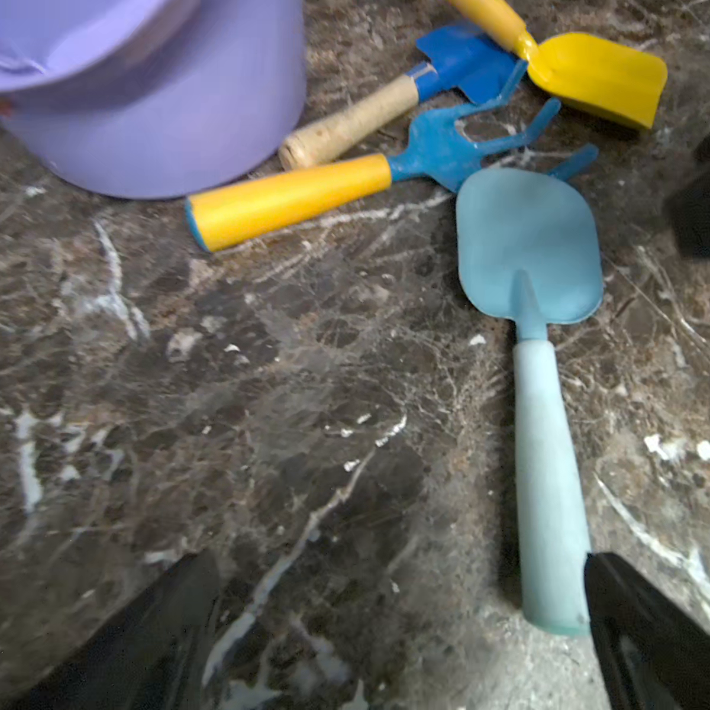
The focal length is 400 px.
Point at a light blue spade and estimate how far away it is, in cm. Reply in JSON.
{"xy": [525, 220], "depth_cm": 21.0}
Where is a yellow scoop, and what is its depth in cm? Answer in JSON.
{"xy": [604, 77], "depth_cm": 25.6}
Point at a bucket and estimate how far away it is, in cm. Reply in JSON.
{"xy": [150, 94], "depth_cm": 15.5}
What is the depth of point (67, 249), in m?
0.20
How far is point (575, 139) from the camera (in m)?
0.25
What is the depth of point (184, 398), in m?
0.17
